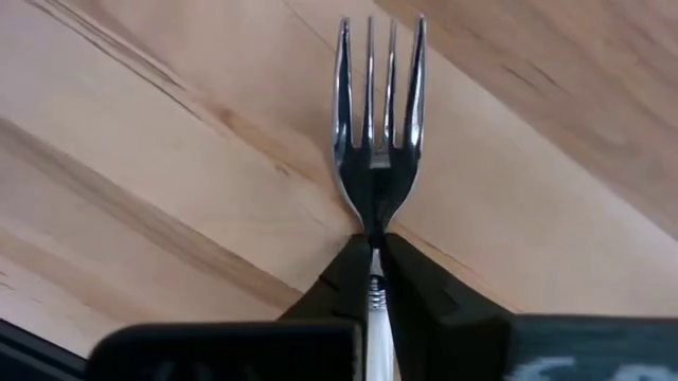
camera to the spot at x=411, y=171 distance pls
(in mm)
93 millimetres

From the viewpoint of this shot, is the spot at x=403, y=365 under 200 millimetres away?
yes

Can you tell how far the spot at x=281, y=288 is from the camera (mm)?
115 millimetres

Checking: how far is the spot at x=565, y=137 from my camera right now (mm)?
87 millimetres

Give an estimate of the distance between the spot at x=403, y=365 and the spot at x=281, y=288. (in mm)
49 millimetres

I'd like the distance from the camera to the spot at x=475, y=165. (in mm)
92 millimetres

Report the depth value at the spot at x=341, y=104. (in mm)
86 millimetres

What is the distance between the camera and the spot at x=61, y=106 (mm)?
94 millimetres

